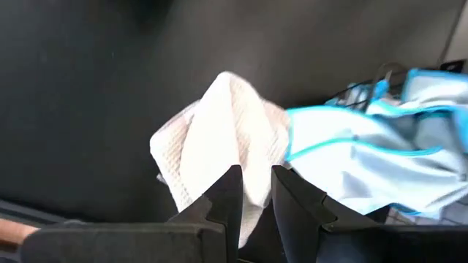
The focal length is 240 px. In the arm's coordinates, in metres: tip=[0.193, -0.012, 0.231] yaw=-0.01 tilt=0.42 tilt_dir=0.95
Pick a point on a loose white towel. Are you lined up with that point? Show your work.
Loose white towel: pixel (220, 139)
Going straight down, the gripper lands at: (205, 147)
Offset right in the picture ≈ 0.018 m
Offset up in the picture ≈ 0.011 m
Picture right, in the arm's axes = (cos(yaw), sin(yaw)) = (cos(-0.01), sin(-0.01)) = (1.000, -0.010)
Picture up, in the arm's axes = (-sin(yaw), cos(yaw)) = (0.010, 1.000)
Move = offset right × picture right + offset up × picture up = 0.018 × (1.000, -0.010) + 0.011 × (0.010, 1.000) = (0.018, 0.011) m
New position = tip + move = (0.193, -0.012) + (0.018, 0.011) = (0.211, -0.001) m
Distance to move = √(0.018² + 0.011²) = 0.021 m
Lined up (within 0.02 m)? 0.021 ≥ 0.02, so no
